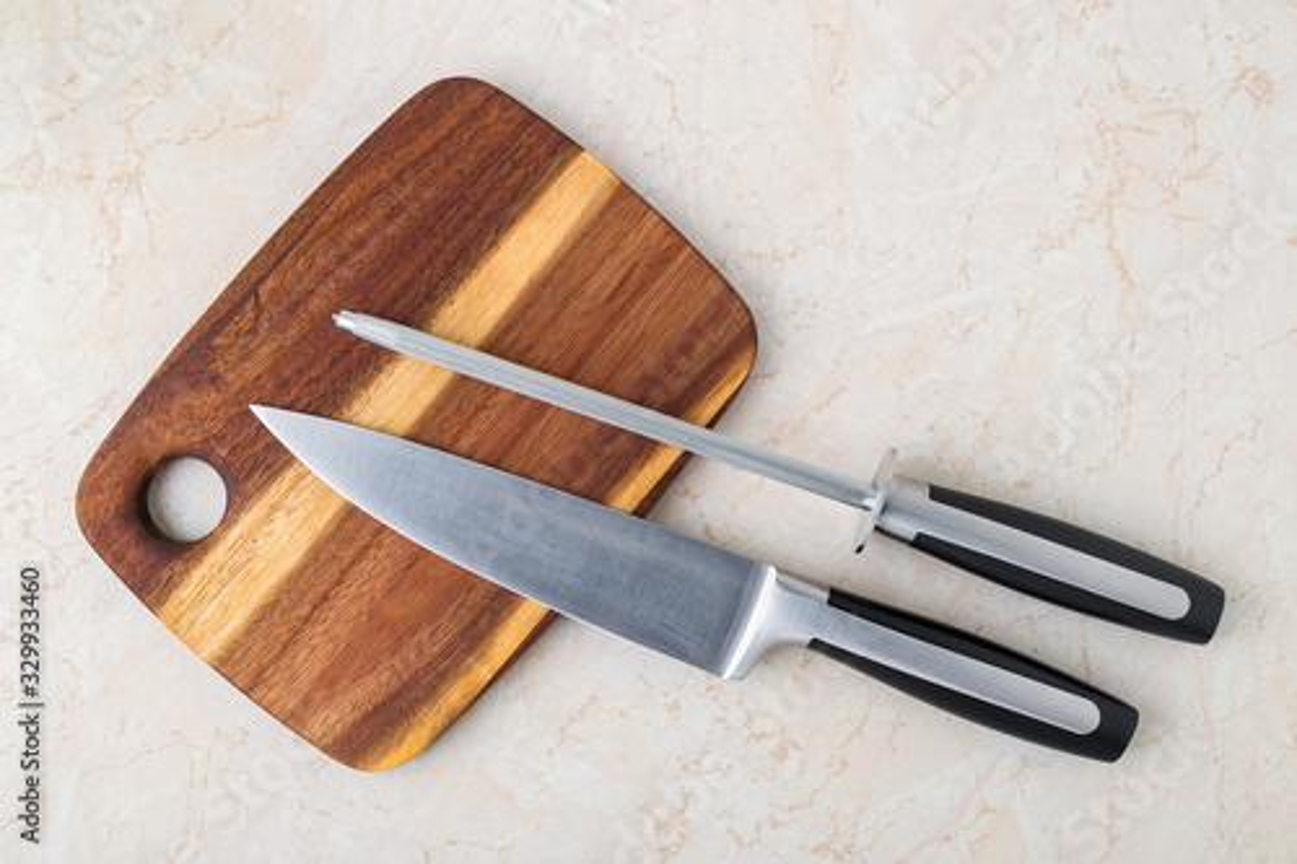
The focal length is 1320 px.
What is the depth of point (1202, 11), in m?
0.473
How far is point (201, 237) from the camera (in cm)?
48.2
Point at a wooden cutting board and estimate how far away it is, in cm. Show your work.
Location: (452, 276)
Edge pixels: (208, 660), (603, 167)
Apparent size = √((603 - 208)² + (660 - 167)²) = 632 px
Actual size ≈ 21.7 cm
Distance = focal length · actual size / apparent size = 1320 · 21.7 / 632 = 45.3 cm
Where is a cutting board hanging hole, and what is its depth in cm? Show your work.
Location: (185, 499)
Edge pixels: (169, 538), (201, 460)
Apparent size = √((201 - 169)² + (538 - 460)²) = 84 px
Actual size ≈ 3.0 cm
Distance = focal length · actual size / apparent size = 1320 · 3.0 / 84 = 47.1 cm
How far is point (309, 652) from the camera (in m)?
0.457
